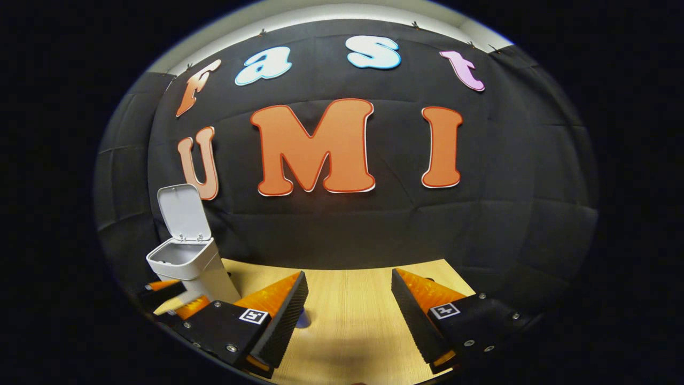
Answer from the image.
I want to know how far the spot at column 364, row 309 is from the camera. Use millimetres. 445 mm.
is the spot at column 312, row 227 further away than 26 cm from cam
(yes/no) Yes.
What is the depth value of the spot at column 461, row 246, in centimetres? 62.0 cm.
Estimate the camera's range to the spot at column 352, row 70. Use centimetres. 41.1 cm.
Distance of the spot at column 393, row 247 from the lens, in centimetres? 61.6 cm.
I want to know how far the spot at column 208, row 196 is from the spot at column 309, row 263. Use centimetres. 52.7 cm.
